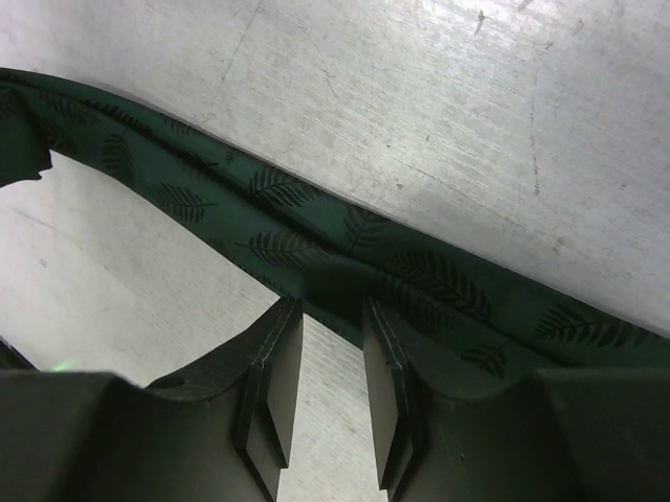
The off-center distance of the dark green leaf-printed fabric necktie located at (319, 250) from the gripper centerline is 0.2 centimetres to the left.
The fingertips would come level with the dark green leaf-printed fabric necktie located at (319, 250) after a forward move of 1.4 centimetres.
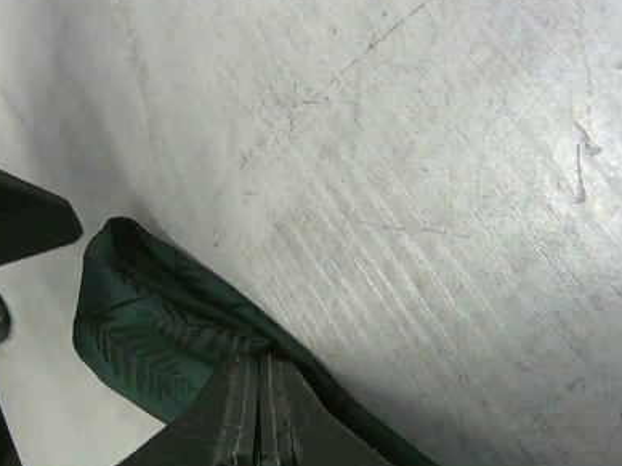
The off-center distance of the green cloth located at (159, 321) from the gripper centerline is 2.4 centimetres to the left.
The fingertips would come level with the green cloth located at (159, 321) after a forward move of 2.0 centimetres.
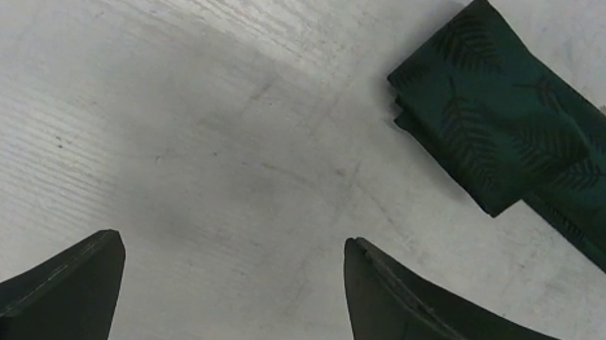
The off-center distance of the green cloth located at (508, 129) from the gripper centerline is 10.0 centimetres to the right.
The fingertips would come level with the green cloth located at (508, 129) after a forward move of 5.5 centimetres.
